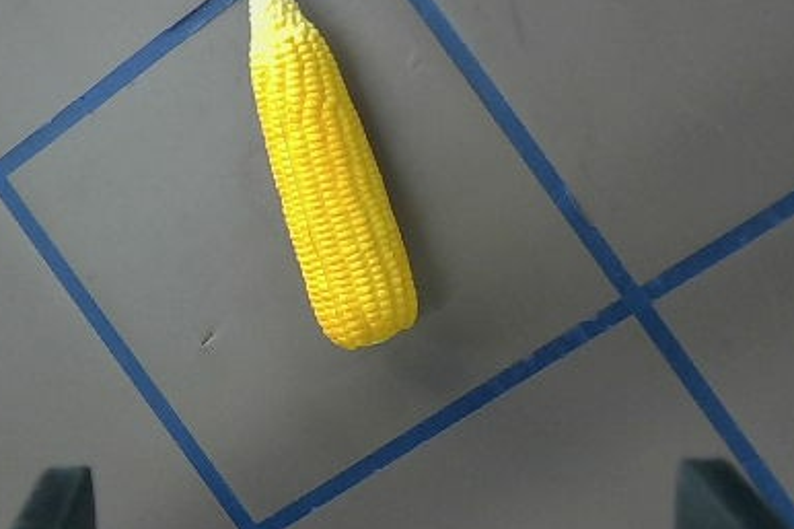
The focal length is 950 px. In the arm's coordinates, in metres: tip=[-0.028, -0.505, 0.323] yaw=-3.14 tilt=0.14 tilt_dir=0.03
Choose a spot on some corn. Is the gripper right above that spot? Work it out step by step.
Corn: pixel (346, 235)
Going straight down, the gripper lands at: (420, 189)
Error right in the picture ≈ -0.033 m
Error up in the picture ≈ -0.016 m
Picture right, in the arm's axes = (cos(yaw), sin(yaw)) = (cos(-3.14), sin(-3.14)) = (-1.000, -0.002)
Picture up, in the arm's axes = (-sin(yaw), cos(yaw)) = (0.002, -1.000)
Move = error right * picture right + error up * picture up = -0.033 * (-1.000, -0.002) + (-0.016) * (0.002, -1.000) = (0.033, 0.016) m
Goal = tip + move = (-0.028, -0.505) + (0.033, 0.016) = (0.005, -0.489) m
Length of the move = sqrt(0.033^2 + 0.016^2) = 0.037 m
Lined up (within 0.02 m)? 0.037 >= 0.02, so no
